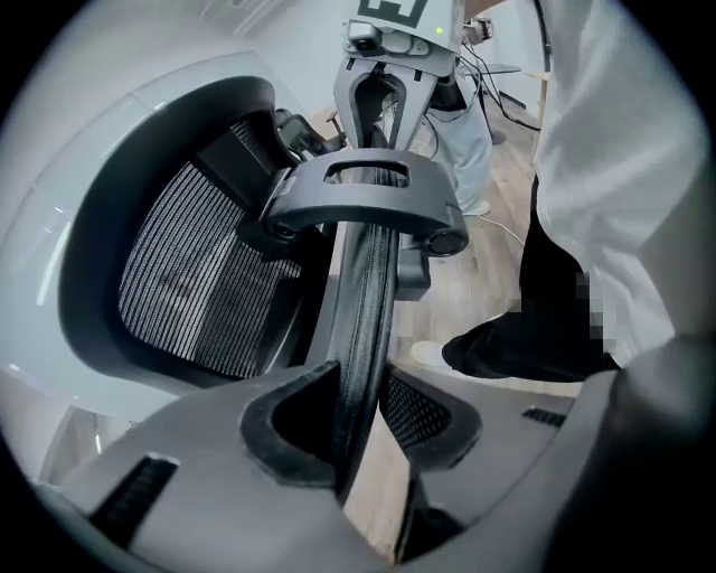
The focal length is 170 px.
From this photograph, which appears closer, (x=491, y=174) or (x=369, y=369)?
(x=369, y=369)

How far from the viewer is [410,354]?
0.778 metres

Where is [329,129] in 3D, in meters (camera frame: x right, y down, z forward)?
(-0.299, -1.549, 1.320)

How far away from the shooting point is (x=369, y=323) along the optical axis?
9.8 centimetres

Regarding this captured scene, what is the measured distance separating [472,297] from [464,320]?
0.127 metres

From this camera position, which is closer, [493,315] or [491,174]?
[493,315]

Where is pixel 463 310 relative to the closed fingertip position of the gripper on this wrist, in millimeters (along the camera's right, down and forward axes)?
(503, 78, 635)

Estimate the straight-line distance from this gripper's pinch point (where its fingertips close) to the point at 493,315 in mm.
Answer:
847

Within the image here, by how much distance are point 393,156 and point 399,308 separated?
2.796 ft

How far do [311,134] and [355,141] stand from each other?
1652 mm

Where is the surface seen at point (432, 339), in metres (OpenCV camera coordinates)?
(0.357, 0.273, 0.764)

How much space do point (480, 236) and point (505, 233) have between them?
15.0cm

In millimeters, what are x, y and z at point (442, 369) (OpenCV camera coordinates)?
(383, 397, 683)

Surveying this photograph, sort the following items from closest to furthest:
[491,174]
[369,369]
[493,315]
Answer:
[369,369]
[493,315]
[491,174]

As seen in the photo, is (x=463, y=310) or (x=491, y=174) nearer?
(x=463, y=310)

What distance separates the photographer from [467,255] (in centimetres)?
83.9

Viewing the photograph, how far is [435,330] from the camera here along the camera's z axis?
2.531ft

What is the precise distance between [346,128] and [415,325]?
0.839 meters

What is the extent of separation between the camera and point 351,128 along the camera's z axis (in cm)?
15.1

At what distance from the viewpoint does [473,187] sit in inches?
31.31

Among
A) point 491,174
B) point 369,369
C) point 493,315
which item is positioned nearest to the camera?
point 369,369

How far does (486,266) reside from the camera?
2.515 feet

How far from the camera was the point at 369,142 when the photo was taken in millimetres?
167

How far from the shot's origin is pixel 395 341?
836 mm

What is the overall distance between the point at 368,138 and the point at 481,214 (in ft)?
3.527

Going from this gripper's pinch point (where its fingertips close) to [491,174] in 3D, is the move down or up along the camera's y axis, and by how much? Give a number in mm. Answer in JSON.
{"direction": "up", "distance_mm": 885}
